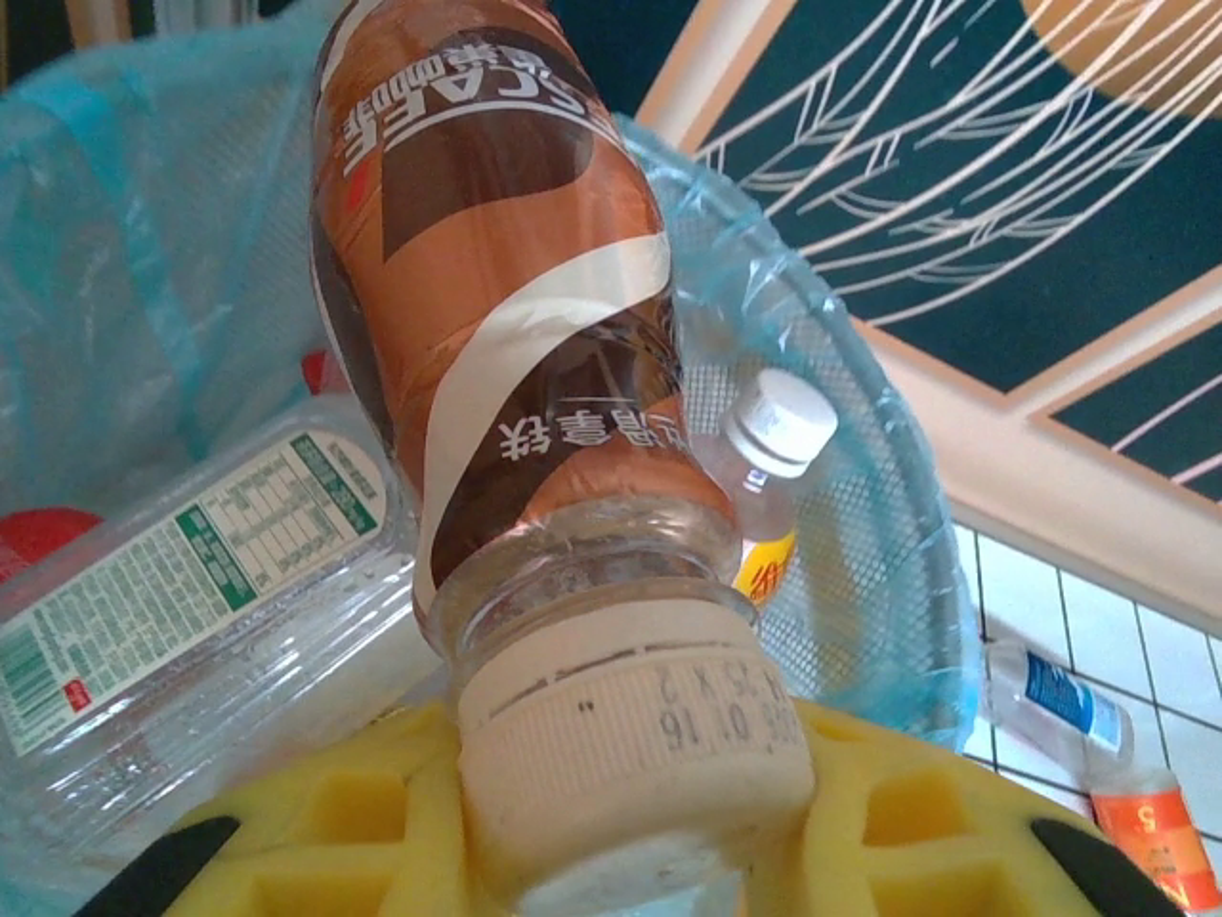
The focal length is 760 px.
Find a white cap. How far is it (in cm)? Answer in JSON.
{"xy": [778, 421], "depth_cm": 22.0}
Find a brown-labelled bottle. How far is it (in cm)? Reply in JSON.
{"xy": [489, 249], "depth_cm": 9.6}
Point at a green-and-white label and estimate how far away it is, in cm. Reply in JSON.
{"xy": [302, 501], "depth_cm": 15.9}
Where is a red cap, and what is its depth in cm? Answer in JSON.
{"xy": [35, 533], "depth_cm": 16.6}
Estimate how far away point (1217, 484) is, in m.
0.616
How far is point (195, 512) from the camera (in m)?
0.154
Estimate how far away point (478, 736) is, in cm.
7.4
